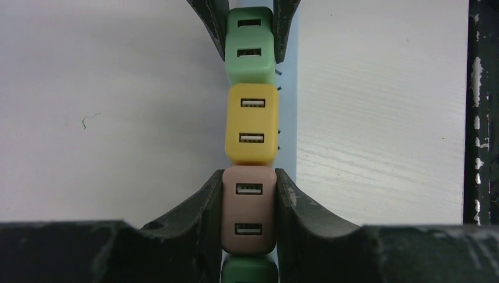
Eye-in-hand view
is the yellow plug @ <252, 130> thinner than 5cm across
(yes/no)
Yes

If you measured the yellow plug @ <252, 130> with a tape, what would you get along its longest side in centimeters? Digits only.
4.0

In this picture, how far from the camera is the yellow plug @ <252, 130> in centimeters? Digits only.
12.3

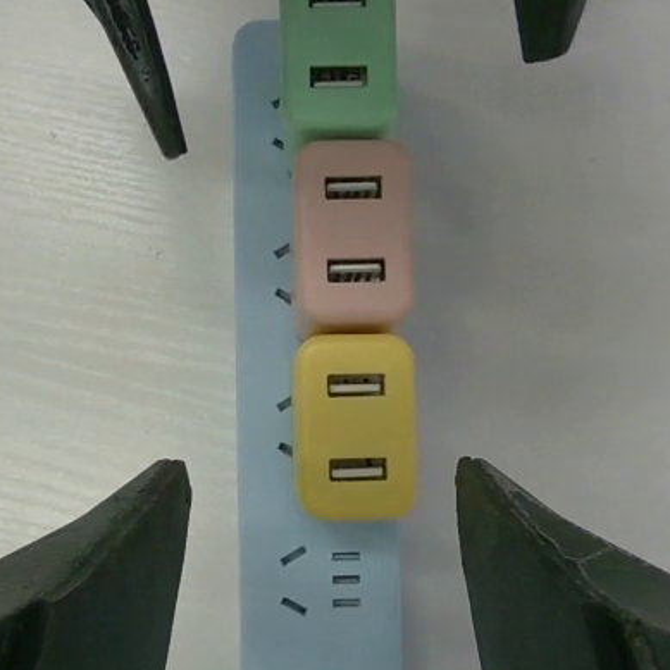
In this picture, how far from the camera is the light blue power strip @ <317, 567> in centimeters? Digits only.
20.2

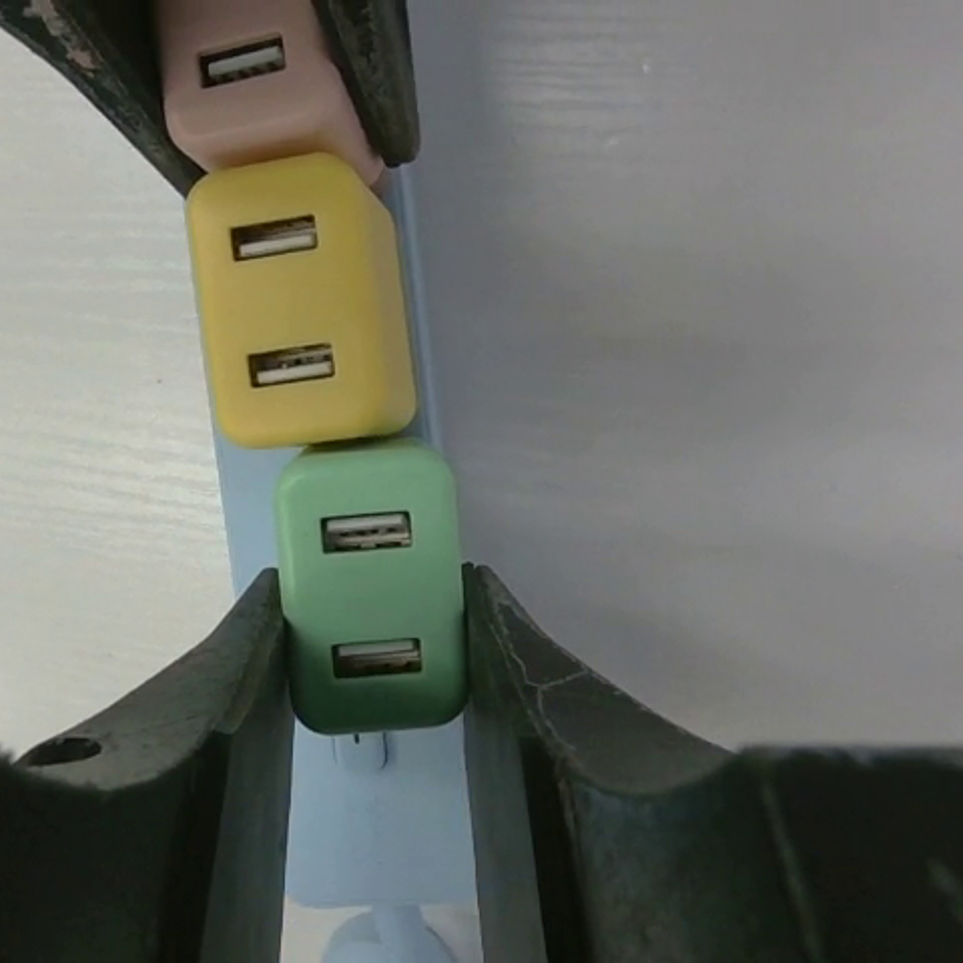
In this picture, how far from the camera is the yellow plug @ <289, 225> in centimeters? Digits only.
12.0

